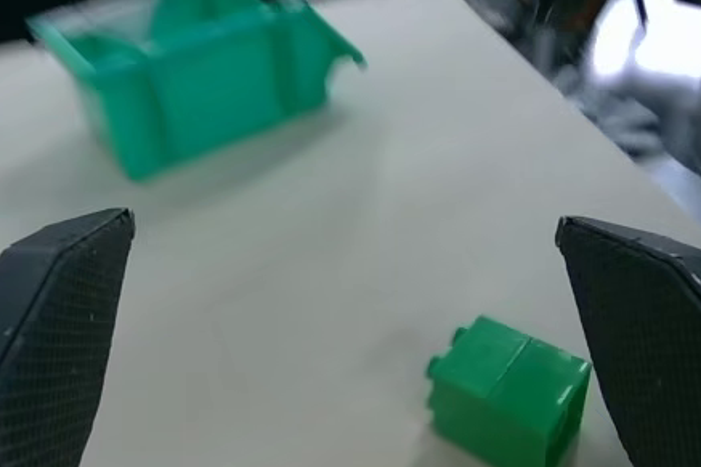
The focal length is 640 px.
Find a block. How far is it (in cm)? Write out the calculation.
Location: (509, 400)
Edges: (439, 355), (575, 434)
Apparent size = √((575 − 439)² + (434 − 355)²) = 157 px
Actual size ≈ 4.8 cm
Depth = focal length × actual size ÷ apparent size = 640 × 4.8 ÷ 157 = 19.6 cm
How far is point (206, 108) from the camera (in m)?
0.376
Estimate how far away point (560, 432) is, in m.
0.188
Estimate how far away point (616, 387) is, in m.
0.085
